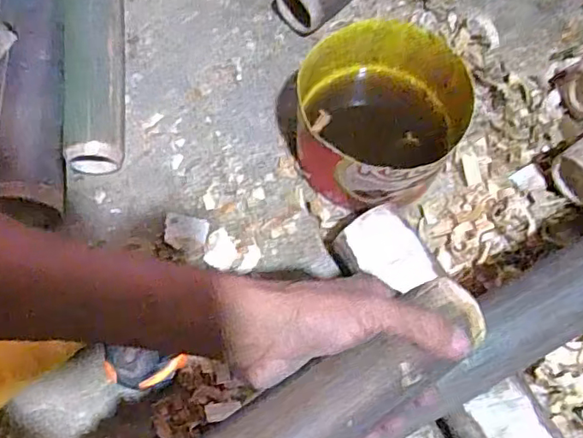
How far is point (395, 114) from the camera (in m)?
0.492
